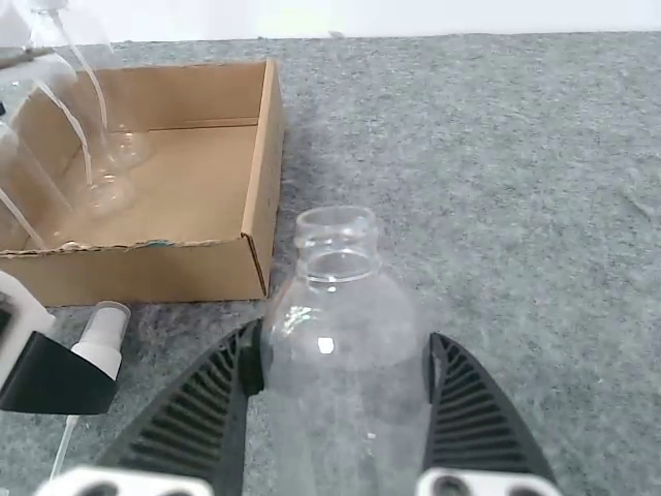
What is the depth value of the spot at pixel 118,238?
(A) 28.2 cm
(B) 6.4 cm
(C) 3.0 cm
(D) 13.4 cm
A
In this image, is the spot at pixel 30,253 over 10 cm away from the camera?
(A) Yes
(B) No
A
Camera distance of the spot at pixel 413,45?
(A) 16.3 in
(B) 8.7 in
A
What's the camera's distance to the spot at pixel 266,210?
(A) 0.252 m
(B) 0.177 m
A
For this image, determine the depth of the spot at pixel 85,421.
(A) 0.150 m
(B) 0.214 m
B
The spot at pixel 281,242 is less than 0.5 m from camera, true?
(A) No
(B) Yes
B
